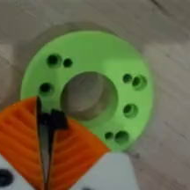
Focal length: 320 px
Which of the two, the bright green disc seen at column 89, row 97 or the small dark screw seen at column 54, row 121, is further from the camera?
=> The bright green disc.
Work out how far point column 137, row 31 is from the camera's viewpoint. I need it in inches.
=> About 9.0 inches.
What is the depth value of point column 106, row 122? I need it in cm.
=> About 22.5 centimetres.
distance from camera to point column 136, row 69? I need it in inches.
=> About 8.8 inches.
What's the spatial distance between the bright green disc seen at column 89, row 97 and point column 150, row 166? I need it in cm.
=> About 7.3 centimetres.
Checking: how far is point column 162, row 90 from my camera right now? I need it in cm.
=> About 24.1 centimetres.
